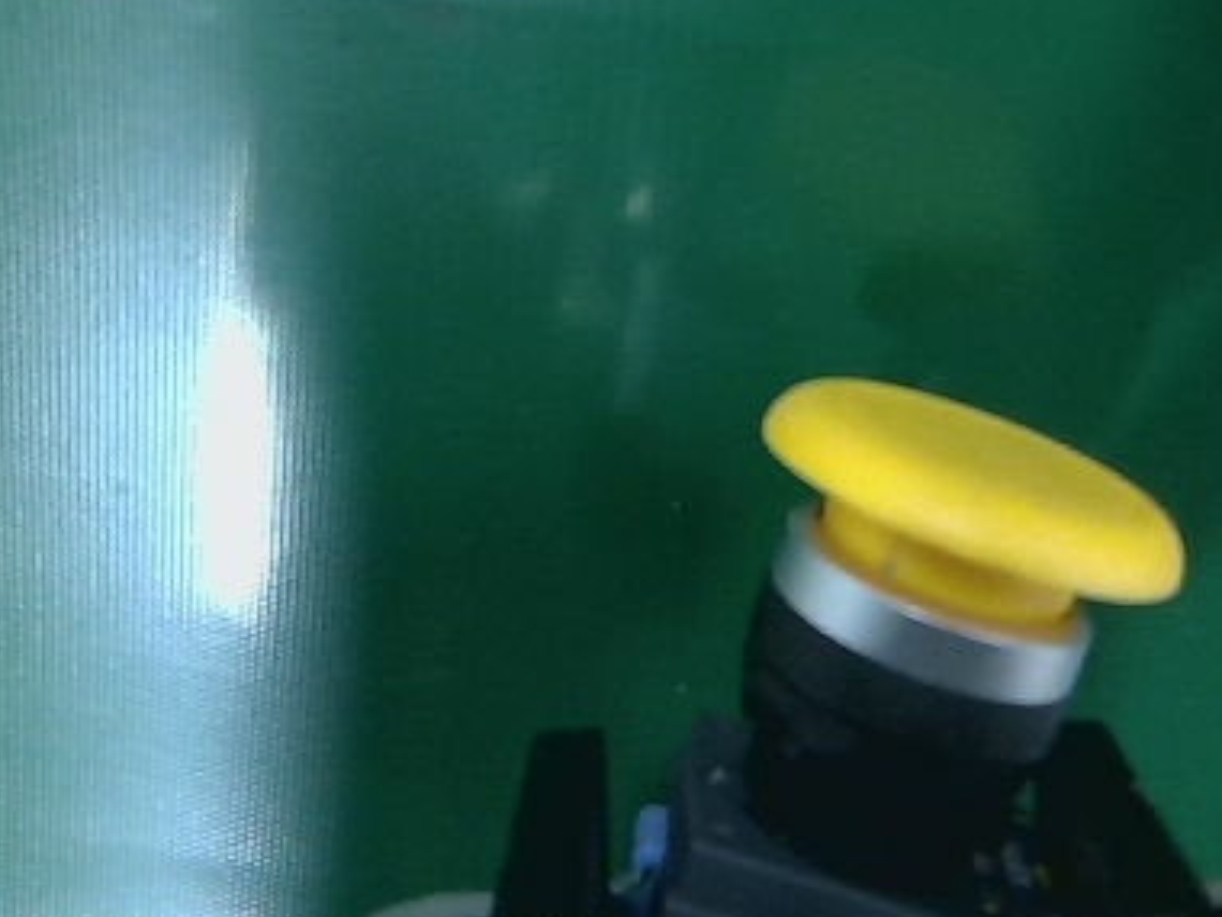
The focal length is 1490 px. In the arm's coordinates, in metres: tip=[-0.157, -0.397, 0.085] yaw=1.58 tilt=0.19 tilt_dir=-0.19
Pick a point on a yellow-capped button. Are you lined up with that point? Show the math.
Yellow-capped button: at (966, 513)
Spot straight below the gripper: (815, 811)
Offset right in the picture ≈ 0.013 m
Offset up in the picture ≈ 0.042 m
Picture right, in the arm's axes = (cos(yaw), sin(yaw)) = (cos(1.58), sin(1.58)) = (-0.009, 1.000)
Picture up, in the arm's axes = (-sin(yaw), cos(yaw)) = (-1.000, -0.009)
Move = offset right * picture right + offset up * picture up = 0.013 * (-0.009, 1.000) + 0.042 * (-1.000, -0.009) = (-0.042, 0.013) m
Target = tip + move = (-0.157, -0.397) + (-0.042, 0.013) = (-0.199, -0.384) m
Distance to move = sqrt((-0.042)^2 + 0.013^2) = 0.044 m
Lined up (within 0.02 m)? 0.044 >= 0.02, so no
